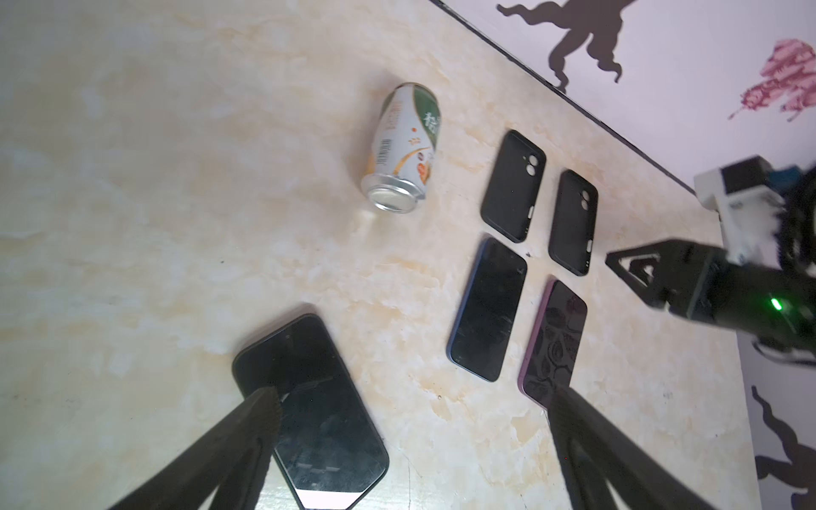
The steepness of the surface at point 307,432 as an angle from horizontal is 1°.
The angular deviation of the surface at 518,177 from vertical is 89°.
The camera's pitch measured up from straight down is 26°.
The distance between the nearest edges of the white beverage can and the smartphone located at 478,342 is 106 millimeters.
